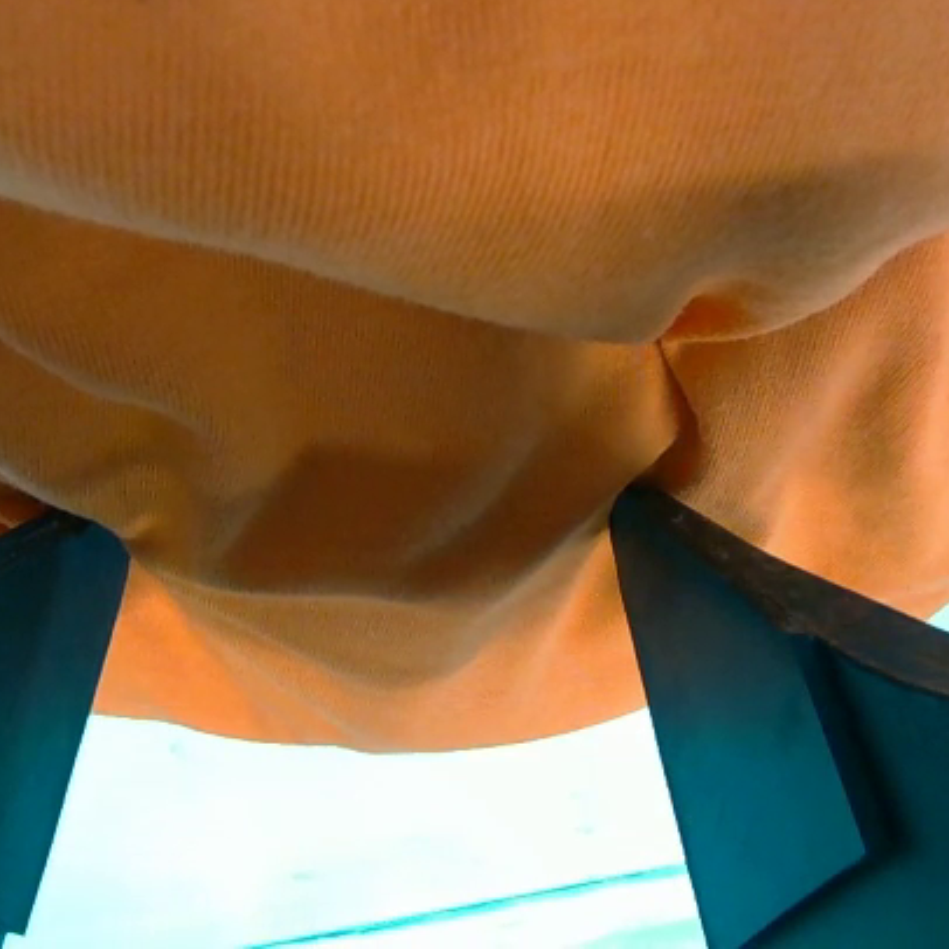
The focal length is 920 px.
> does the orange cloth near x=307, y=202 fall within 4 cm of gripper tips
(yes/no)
No
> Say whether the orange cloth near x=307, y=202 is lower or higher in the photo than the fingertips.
Higher
